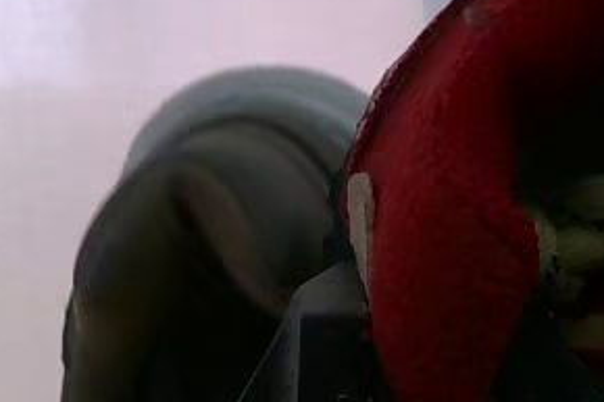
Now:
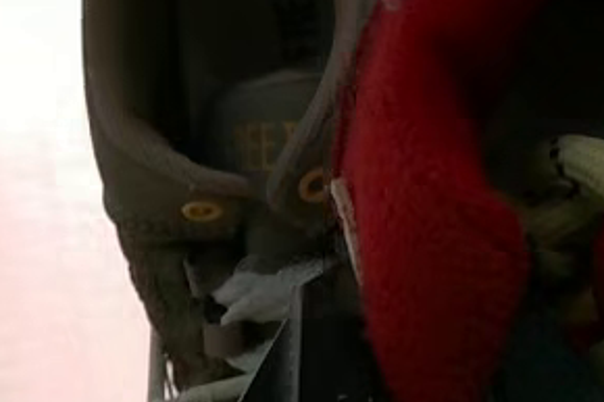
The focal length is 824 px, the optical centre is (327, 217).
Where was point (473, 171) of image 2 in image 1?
on the gripper
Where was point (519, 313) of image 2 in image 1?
on the gripper
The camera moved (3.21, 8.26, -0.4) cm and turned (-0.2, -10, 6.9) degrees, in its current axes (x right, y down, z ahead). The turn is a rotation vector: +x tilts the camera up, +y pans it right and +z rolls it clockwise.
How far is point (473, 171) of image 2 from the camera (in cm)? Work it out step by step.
Match in image 1: it moves with the camera, so can't triangulate
Depth ≈ 6.9 cm
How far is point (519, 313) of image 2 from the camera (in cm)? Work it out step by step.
Match in image 1: it moves with the camera, so can't triangulate
Depth ≈ 7.6 cm
